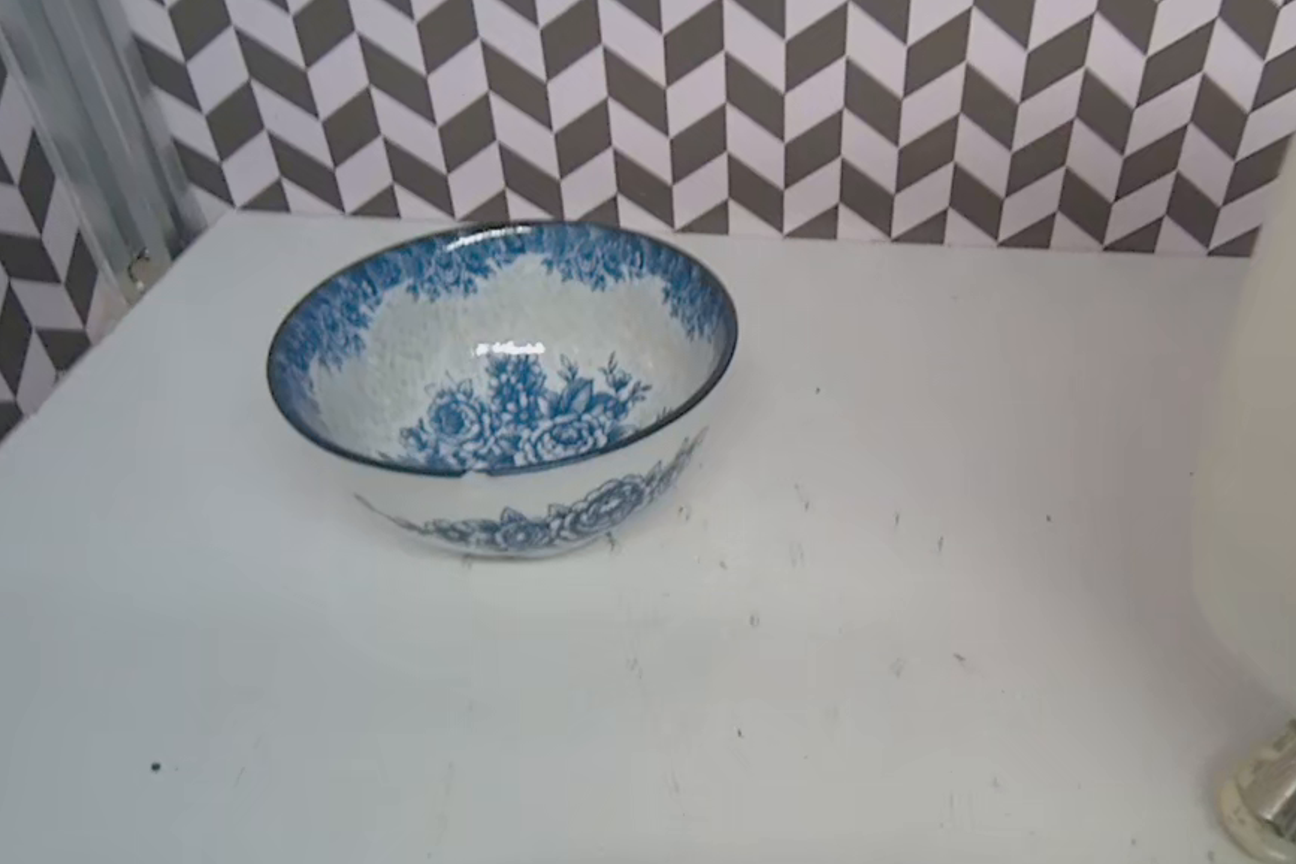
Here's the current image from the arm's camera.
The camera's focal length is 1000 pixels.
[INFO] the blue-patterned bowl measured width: 11.8 cm
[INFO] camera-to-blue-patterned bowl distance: 31.5 cm
